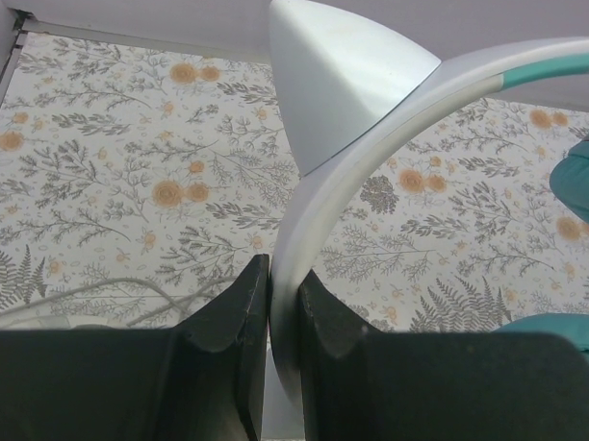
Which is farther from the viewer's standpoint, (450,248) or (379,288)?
(450,248)

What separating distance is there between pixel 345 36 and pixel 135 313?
0.439 m

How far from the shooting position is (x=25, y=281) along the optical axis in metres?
0.442

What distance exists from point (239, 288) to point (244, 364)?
41 millimetres

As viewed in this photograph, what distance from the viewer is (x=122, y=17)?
574mm

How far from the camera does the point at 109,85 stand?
0.548m

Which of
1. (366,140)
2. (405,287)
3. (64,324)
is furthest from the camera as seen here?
(405,287)

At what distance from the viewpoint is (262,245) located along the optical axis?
1.663 feet

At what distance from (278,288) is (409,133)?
5.8 cm

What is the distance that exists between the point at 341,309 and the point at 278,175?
464mm

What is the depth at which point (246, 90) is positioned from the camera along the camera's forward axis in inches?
23.04

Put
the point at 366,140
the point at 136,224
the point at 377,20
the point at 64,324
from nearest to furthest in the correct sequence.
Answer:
1. the point at 366,140
2. the point at 64,324
3. the point at 136,224
4. the point at 377,20

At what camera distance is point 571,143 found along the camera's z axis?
0.660 metres

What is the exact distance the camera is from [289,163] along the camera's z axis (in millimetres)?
554

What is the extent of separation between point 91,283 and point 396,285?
39.5 centimetres

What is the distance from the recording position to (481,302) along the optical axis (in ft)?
1.749

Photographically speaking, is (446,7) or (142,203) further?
(446,7)

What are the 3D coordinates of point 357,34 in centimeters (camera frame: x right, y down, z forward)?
(1.7, -5.0, 10.2)

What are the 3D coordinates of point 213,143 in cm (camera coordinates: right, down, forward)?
(-11.8, -11.2, 54.5)

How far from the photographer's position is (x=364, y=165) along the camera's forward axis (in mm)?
101

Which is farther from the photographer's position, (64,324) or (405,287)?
(405,287)

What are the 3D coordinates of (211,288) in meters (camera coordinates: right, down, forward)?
(-0.106, 0.087, 0.477)

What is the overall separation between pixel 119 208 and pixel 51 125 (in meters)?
0.162
